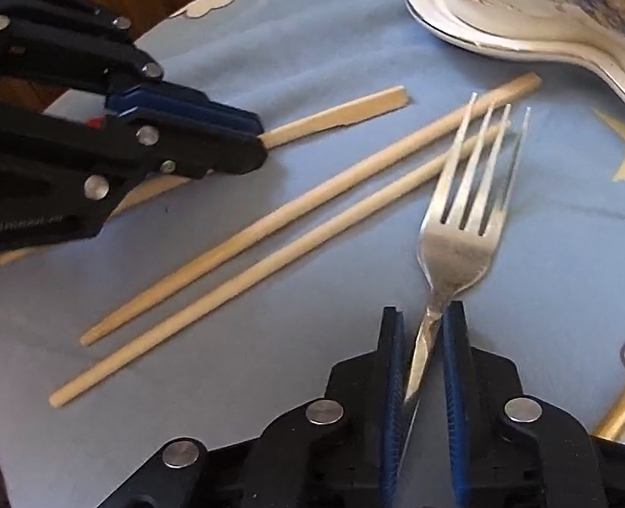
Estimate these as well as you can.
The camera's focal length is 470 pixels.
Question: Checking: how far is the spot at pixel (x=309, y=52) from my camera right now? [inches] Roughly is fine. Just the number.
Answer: 8

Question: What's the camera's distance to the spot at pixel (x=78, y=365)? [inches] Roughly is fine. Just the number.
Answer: 6

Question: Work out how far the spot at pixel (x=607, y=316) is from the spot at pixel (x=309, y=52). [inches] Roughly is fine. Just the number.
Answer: 6

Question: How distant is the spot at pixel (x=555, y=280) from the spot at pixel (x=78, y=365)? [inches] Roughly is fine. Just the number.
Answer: 6

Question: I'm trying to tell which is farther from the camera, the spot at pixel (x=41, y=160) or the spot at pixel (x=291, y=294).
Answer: spot at pixel (x=291, y=294)

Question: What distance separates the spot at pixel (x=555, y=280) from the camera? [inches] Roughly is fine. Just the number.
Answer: 5

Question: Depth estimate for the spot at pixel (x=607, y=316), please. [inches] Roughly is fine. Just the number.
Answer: 5

